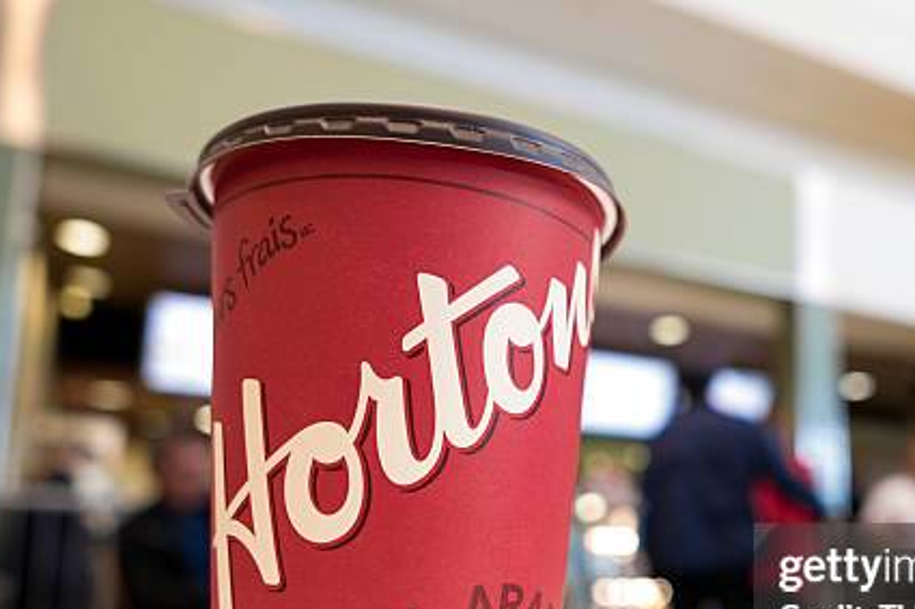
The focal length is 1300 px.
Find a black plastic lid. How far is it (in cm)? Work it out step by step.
Position in the image: (401, 130)
Endpoints: (212, 138), (603, 173)
Span in pixels = √((603 − 212)² + (173 − 138)²) = 393 px
True span ≈ 8.2 cm
Depth = focal length × true span / span in pixels = 1300 × 8.2 / 393 = 27.1 cm
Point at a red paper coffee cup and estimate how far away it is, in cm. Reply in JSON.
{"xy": [392, 455], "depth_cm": 26.9}
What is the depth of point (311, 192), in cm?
27.2
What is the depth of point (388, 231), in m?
0.271
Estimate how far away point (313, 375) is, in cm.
26.9
